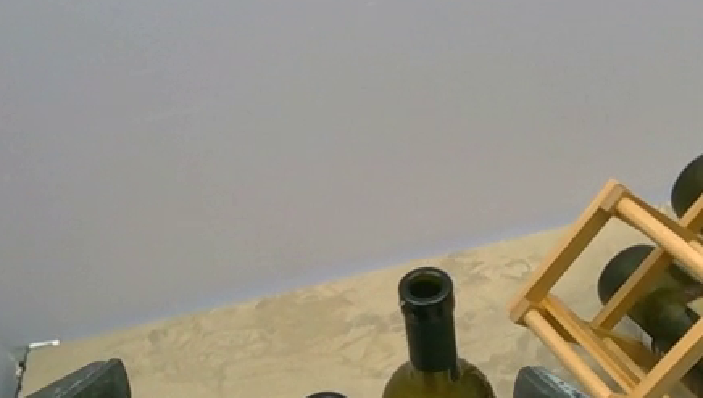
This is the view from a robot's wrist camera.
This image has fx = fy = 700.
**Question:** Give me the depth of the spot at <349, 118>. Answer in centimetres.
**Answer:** Looks like 72.8 centimetres.

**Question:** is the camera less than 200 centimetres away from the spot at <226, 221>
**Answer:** yes

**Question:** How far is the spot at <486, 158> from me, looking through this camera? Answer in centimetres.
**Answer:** The camera is 78.4 centimetres from the spot at <486, 158>.

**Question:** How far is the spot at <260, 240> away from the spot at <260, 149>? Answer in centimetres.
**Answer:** That's roughly 11.7 centimetres.

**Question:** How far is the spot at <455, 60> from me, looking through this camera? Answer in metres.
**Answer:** Depth: 0.713 metres.

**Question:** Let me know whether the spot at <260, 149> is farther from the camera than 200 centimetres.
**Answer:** no

